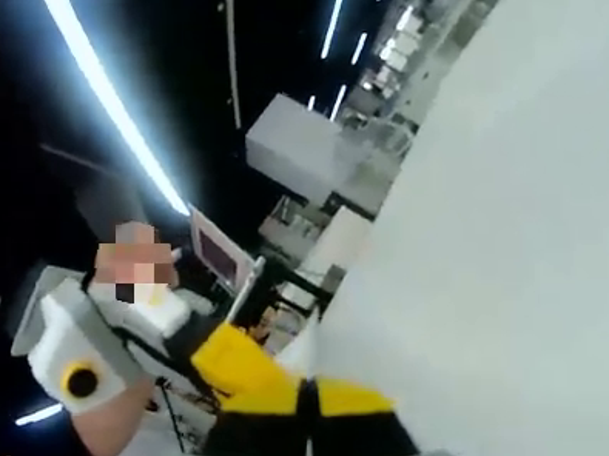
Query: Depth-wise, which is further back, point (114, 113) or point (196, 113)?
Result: Point (196, 113).
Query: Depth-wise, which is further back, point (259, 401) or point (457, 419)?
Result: Point (457, 419).
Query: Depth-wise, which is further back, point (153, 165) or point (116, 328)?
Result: Point (153, 165).
